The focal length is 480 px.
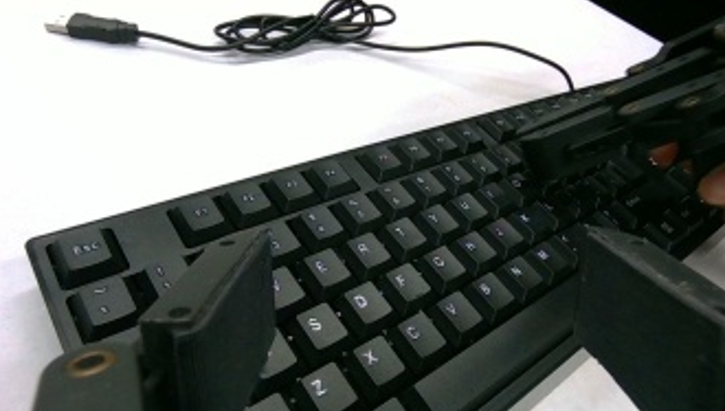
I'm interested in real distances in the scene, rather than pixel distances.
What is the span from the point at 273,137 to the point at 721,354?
221 mm

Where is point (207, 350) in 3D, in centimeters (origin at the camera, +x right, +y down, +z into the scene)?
(-2.3, 2.1, 7.1)

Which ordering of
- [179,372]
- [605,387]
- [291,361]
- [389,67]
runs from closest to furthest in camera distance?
1. [179,372]
2. [291,361]
3. [605,387]
4. [389,67]

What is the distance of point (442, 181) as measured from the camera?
224mm

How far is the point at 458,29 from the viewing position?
40.7cm

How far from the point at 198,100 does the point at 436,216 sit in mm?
146

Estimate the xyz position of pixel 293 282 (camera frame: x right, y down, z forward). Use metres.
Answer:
(-0.023, 0.026, 0.164)

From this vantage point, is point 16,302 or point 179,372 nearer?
point 179,372

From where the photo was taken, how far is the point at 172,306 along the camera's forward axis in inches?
2.83

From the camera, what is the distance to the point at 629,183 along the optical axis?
25.8cm

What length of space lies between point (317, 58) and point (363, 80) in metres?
0.035

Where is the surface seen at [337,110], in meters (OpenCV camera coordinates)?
(-0.014, -0.055, 0.282)

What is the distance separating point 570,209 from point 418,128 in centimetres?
10.2

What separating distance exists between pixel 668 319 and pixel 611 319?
0.049 ft

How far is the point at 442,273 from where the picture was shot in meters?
0.180

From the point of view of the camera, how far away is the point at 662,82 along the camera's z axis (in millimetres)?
206

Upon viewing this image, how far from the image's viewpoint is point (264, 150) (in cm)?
24.3

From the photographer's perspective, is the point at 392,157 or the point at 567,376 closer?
the point at 567,376

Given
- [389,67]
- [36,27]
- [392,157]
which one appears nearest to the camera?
[392,157]

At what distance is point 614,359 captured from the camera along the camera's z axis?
84 millimetres

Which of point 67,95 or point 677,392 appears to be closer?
point 677,392

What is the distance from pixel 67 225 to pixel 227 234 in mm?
64

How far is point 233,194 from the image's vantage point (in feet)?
0.610
